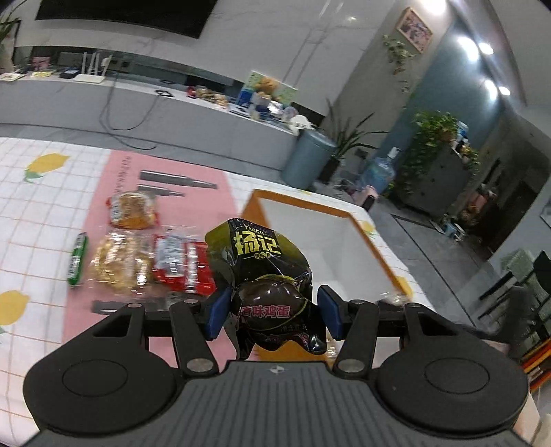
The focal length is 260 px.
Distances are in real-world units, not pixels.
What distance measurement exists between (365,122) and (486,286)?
2587 mm

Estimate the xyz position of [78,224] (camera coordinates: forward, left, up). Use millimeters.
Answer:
(304, 299, 10)

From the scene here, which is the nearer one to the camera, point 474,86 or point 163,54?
point 163,54

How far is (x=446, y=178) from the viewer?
8.340 ft

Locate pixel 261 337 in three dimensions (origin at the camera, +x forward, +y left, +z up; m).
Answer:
(0.122, 0.008, -0.053)

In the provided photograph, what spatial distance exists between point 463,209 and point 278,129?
4198 millimetres

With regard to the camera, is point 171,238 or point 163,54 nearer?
point 171,238

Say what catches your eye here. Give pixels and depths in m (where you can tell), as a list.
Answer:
- bin [307, 154]: 1.606 m
- long grey counter [138, 103]: 1.165 m
- black egg snack packet [263, 271]: 0.136 m
- green stick [78, 259]: 0.247 m
- clear pastry packet [122, 263]
- red packet [183, 263]: 0.284 m

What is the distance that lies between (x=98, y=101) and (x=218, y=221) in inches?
50.38

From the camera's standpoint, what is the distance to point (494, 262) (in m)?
3.079

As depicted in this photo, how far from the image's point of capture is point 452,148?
2.285 m

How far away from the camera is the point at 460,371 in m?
0.047

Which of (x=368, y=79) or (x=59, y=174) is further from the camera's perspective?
(x=368, y=79)

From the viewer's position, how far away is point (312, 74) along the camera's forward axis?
1.634 m

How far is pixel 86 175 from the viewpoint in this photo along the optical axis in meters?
0.381

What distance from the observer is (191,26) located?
1.076m

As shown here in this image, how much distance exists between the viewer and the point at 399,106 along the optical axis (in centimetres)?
202.8

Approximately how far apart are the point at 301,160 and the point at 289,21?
0.998 m
